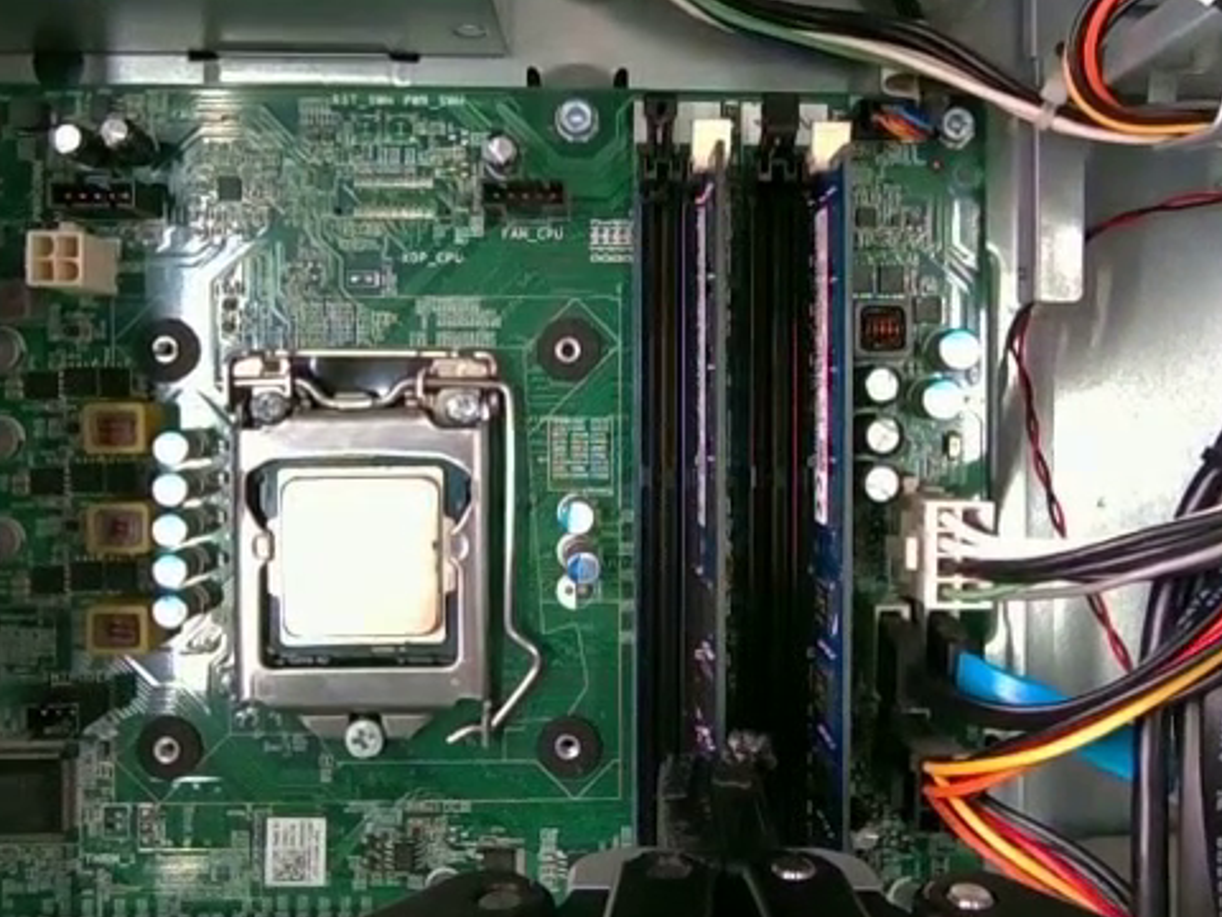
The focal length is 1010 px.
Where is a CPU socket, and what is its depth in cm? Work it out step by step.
Location: (362, 447)
Edges: (369, 352), (369, 714)
Apparent span = 714 - 352 = 362 px
True span ≈ 6.7 cm
Distance = focal length · true span / apparent span = 1010 · 6.7 / 362 = 18.7 cm
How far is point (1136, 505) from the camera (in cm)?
21.2
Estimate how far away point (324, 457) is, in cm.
18.4
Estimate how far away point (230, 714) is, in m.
0.189
